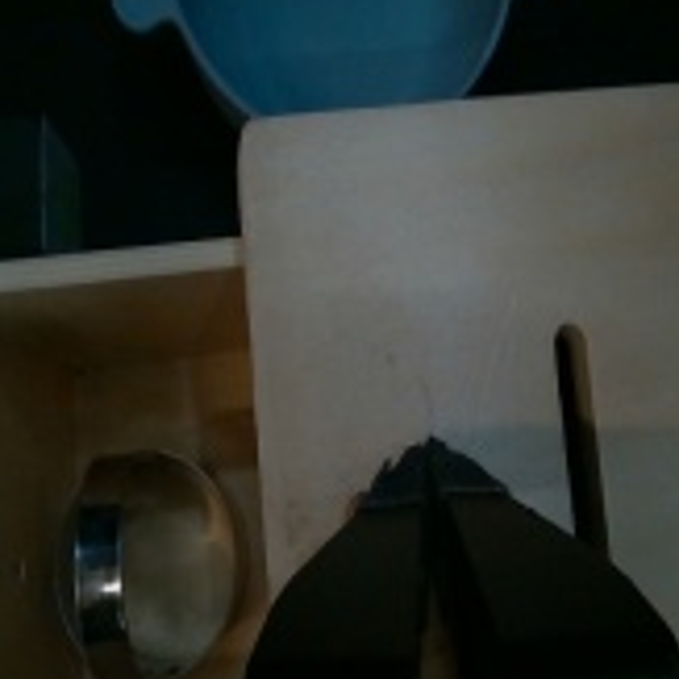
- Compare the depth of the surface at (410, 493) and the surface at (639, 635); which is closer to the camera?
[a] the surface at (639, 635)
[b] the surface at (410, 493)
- a
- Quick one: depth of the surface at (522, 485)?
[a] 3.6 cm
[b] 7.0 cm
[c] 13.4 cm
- c
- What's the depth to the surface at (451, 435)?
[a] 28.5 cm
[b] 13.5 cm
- b
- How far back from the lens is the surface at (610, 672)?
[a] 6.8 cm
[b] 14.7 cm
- a
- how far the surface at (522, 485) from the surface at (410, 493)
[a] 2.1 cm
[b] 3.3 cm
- b
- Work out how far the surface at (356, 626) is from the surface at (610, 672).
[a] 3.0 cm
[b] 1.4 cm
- a
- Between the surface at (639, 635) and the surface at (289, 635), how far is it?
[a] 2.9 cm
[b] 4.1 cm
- b
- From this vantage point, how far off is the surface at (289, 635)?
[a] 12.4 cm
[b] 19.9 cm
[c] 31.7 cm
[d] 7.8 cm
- d
